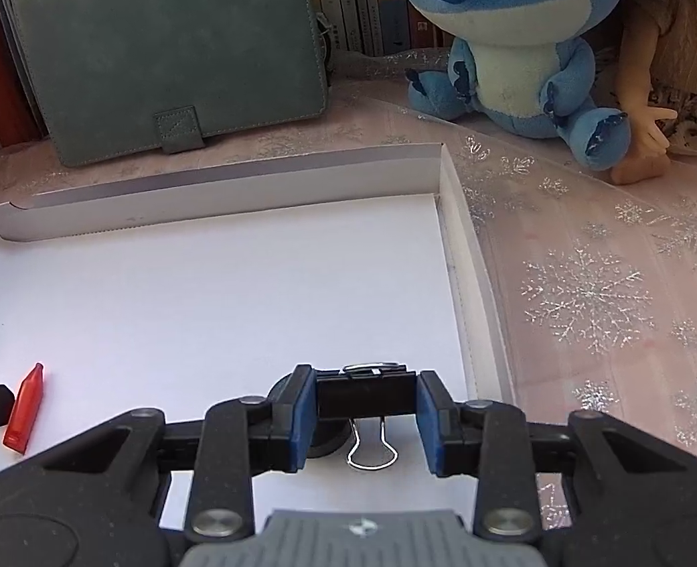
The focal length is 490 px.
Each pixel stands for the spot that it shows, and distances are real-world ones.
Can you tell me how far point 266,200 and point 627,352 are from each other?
0.20 meters

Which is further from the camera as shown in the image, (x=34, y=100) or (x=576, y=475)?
(x=34, y=100)

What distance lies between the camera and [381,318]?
21.8 cm

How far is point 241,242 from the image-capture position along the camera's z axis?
0.26m

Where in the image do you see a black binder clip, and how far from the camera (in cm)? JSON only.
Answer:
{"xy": [365, 395], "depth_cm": 14.4}

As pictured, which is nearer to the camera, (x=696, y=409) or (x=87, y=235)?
(x=696, y=409)

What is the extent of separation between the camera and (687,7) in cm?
22.2

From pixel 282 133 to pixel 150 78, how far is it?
100 mm

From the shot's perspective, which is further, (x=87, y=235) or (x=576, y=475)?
(x=87, y=235)

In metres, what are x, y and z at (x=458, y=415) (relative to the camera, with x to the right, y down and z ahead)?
(0.023, 0.028, 0.101)

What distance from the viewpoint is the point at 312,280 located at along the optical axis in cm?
23.6

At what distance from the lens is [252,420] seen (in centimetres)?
9.6

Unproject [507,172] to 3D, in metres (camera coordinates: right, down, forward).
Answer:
(0.092, -0.064, 0.274)

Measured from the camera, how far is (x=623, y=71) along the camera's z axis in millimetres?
256

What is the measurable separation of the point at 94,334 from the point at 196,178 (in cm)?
9.9

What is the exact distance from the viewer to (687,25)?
0.23m

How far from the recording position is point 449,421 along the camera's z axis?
0.325 ft

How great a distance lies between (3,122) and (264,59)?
10.61 inches
